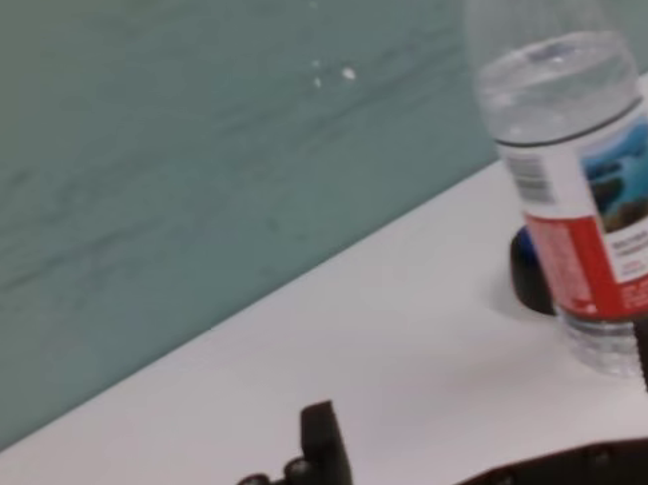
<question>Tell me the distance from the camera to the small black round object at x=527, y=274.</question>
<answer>450 mm</answer>
